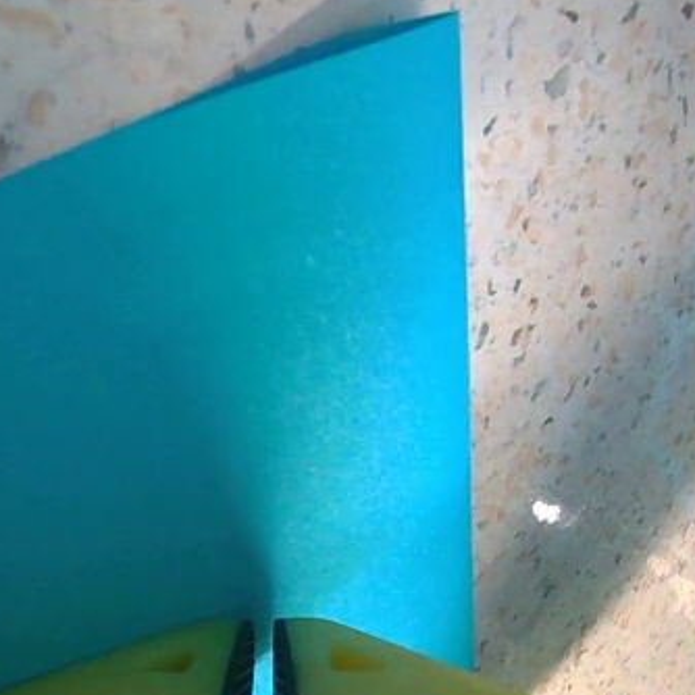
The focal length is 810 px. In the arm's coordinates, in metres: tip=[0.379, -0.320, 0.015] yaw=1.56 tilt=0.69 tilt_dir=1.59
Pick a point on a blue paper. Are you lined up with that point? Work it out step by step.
Blue paper: at (138, 392)
Where the gripper would land, going straight down: (258, 656)
Offset right in the picture ≈ -0.013 m
Offset up in the picture ≈ 0.040 m
Picture right, in the arm's axes = (cos(yaw), sin(yaw)) = (cos(1.56), sin(1.56)) = (0.011, 1.000)
Picture up, in the arm's axes = (-sin(yaw), cos(yaw)) = (-1.000, 0.011)
Move = offset right * picture right + offset up * picture up = -0.013 * (0.011, 1.000) + 0.040 * (-1.000, 0.011) = (-0.040, -0.013) m
Target = tip + move = (0.379, -0.320) + (-0.040, -0.013) = (0.339, -0.333) m
Distance to move = sqrt((-0.040)^2 + (-0.013)^2) = 0.042 m
Lined up (within 0.02 m)? 0.042 >= 0.02, so no
